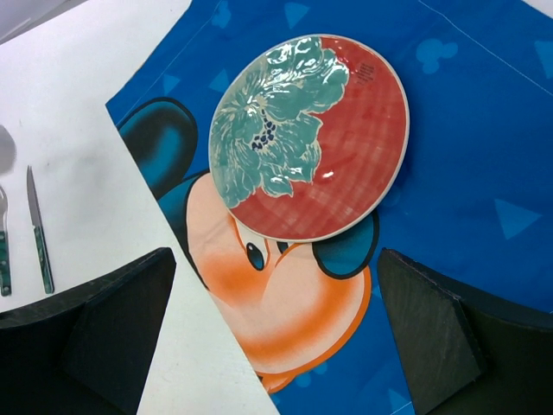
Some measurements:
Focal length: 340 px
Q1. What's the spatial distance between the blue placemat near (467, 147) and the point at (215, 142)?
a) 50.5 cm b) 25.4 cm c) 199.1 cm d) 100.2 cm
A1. b

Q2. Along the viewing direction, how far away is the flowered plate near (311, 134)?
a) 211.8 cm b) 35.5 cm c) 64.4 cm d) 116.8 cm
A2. b

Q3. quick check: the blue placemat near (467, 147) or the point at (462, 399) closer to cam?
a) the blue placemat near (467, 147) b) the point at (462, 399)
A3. b

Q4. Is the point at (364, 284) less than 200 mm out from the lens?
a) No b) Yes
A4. a

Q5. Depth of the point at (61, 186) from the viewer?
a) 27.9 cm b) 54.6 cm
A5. b

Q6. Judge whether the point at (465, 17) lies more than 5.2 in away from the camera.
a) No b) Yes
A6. b

